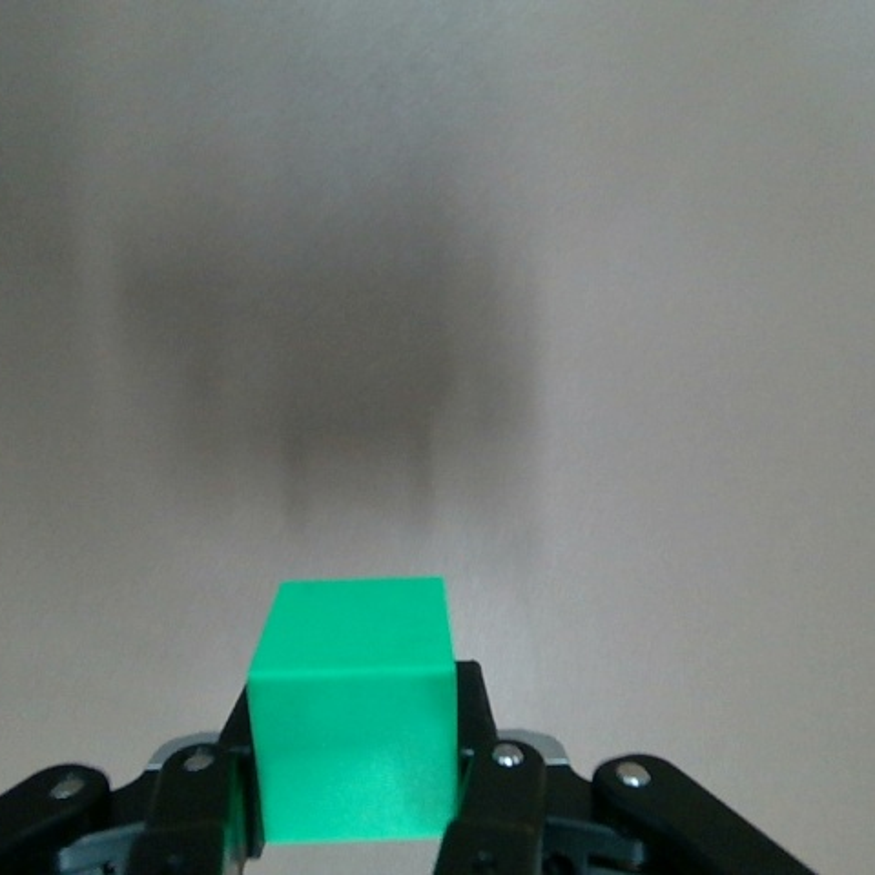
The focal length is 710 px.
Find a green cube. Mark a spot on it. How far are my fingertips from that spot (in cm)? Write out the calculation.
Where the fingertips would meet: pixel (368, 697), depth ≈ 16.4 cm
Green cube: pixel (356, 708), depth ≈ 12.1 cm
Ahead = object depth − fingertip depth = 12.1 − 16.4 = -4.3 cm
Right of the fingertips ≈ 0.1 cm
Down from the fingertips ≈ -1.4 cm
Straight-line distance = √(ahead² + right² + down²) = √((-4.3)² + 0.1² + (-1.4)²) = 4.5 cm
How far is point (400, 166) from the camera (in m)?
0.25
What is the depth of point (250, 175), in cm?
24.4
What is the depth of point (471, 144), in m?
0.25
